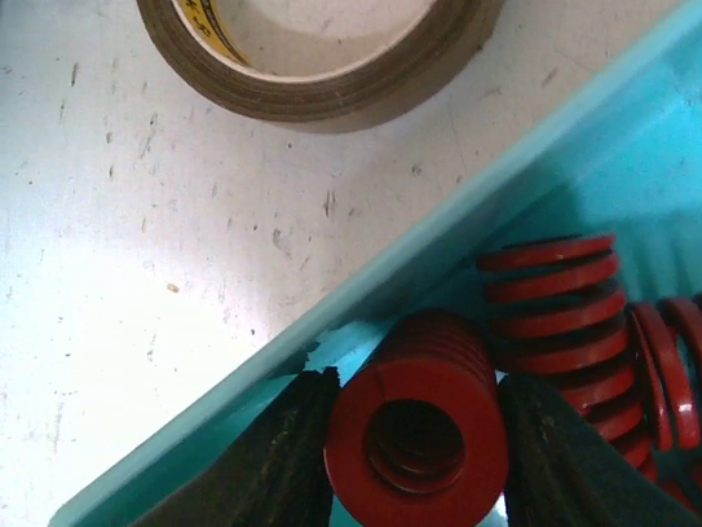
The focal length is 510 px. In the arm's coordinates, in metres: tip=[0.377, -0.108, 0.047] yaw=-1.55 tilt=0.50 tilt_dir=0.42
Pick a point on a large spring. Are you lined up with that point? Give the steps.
Large spring: at (415, 448)
Spot straight below the gripper: (425, 400)
Error right in the image: about 0.000 m
Error up in the image: about -0.006 m
Image right, in the arm's axes = (cos(yaw), sin(yaw)) = (cos(-1.55), sin(-1.55)) = (0.021, -1.000)
Image up, in the arm's axes = (-sin(yaw), cos(yaw)) = (1.000, 0.021)
Move = error right * image right + error up * image up = 0.000 * (0.021, -1.000) + (-0.006) * (1.000, 0.021) = (-0.006, 0.000) m
Goal = tip + move = (0.377, -0.108) + (-0.006, 0.000) = (0.371, -0.108) m
Distance to move = sqrt((-0.006)^2 + 0.000^2) = 0.006 m
Lined up (within 0.02 m)? 0.006 < 0.02, so yes
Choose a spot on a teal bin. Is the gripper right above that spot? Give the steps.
Teal bin: at (688, 152)
Spot straight below the gripper: (425, 400)
Error right in the image: about 0.056 m
Error up in the image: about 0.050 m
Image right, in the arm's axes = (cos(yaw), sin(yaw)) = (cos(-1.55), sin(-1.55)) = (0.021, -1.000)
Image up, in the arm's axes = (-sin(yaw), cos(yaw)) = (1.000, 0.021)
Move = error right * image right + error up * image up = 0.056 * (0.021, -1.000) + 0.050 * (1.000, 0.021) = (0.051, -0.055) m
Goal = tip + move = (0.377, -0.108) + (0.051, -0.055) = (0.428, -0.163) m
Distance to move = sqrt(0.051^2 + (-0.055)^2) = 0.075 m
Lined up (within 0.02 m)? 0.075 >= 0.02, so no
